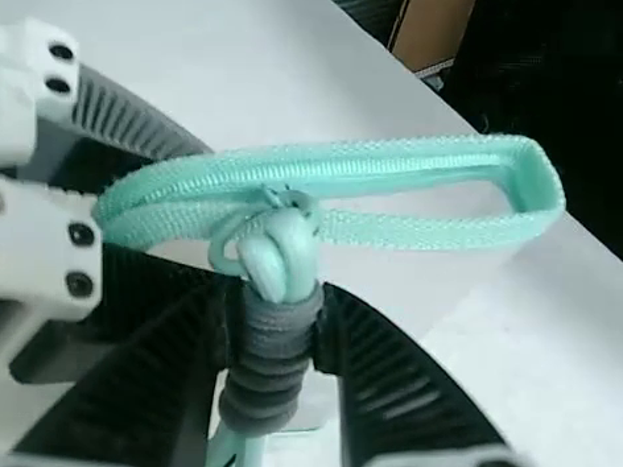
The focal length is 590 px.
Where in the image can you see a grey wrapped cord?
(264,366)

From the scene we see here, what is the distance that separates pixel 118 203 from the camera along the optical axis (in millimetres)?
139

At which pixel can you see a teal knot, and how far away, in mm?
(268, 244), 120 mm

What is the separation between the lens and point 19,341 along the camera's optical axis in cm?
11.8

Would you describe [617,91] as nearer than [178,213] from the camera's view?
No

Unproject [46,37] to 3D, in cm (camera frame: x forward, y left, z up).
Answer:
(13.9, 6.3, 4.7)

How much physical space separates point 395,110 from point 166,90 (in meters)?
0.19

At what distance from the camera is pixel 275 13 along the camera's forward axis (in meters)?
0.54

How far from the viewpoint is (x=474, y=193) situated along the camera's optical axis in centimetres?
47.8

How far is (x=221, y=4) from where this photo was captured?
523 millimetres

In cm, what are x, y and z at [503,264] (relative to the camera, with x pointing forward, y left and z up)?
(44.3, -14.1, -2.3)

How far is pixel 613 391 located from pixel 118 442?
40.0 centimetres

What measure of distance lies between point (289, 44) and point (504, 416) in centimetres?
34.4

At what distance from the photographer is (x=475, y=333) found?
399mm

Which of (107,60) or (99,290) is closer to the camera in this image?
(99,290)

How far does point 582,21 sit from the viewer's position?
1.491 feet

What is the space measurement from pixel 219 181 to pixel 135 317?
3.5 centimetres

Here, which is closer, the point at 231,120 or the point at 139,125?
the point at 139,125

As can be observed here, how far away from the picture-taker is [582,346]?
0.42 metres
